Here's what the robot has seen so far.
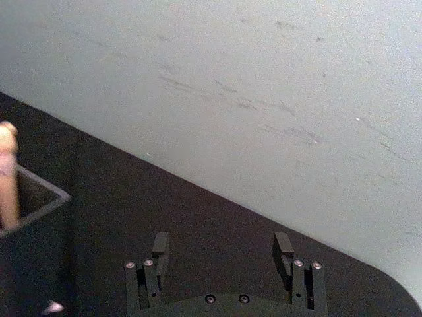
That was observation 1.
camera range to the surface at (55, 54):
494mm
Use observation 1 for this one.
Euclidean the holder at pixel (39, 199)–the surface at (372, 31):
395mm
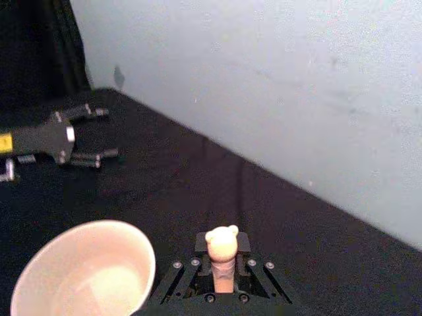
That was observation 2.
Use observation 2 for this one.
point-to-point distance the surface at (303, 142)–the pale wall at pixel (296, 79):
103mm
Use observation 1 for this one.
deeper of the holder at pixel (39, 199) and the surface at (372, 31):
the surface at (372, 31)
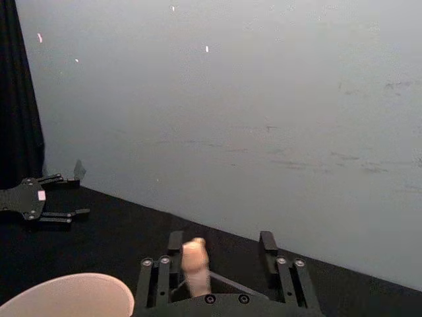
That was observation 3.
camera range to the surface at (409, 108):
341mm
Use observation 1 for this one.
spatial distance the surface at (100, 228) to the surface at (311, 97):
334mm
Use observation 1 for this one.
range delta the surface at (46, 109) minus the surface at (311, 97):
186mm
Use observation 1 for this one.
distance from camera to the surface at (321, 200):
412mm
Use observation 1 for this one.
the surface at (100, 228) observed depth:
329mm
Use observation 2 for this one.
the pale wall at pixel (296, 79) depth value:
387mm
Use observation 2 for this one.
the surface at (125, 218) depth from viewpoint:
408mm
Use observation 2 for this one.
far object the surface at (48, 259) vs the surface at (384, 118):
the surface at (384, 118)
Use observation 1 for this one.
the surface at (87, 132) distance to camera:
534mm
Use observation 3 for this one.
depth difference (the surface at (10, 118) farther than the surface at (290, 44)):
420mm
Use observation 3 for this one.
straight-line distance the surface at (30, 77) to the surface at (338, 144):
940mm
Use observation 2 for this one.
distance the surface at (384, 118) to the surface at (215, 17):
304mm
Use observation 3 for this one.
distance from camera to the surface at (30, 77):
846mm
